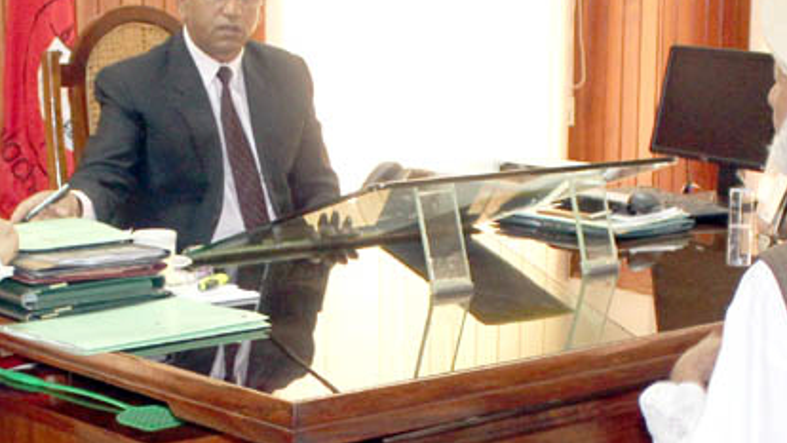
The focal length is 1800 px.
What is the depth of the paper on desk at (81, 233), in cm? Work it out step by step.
Edges: (18, 245), (129, 232)
True span ~ 17.1 cm
Apparent span = sqrt((129 - 18)**2 + (245 - 232)**2) = 112 px
Distance = focal length * true span / apparent span = 1800 * 17.1 / 112 = 274.8 cm
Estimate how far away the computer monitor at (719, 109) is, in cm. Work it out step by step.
Edges: (720, 48), (720, 191)
True span ~ 33.9 cm
Apparent span = 191 - 48 = 143 px
Distance = focal length * true span / apparent span = 1800 * 33.9 / 143 = 426.7 cm
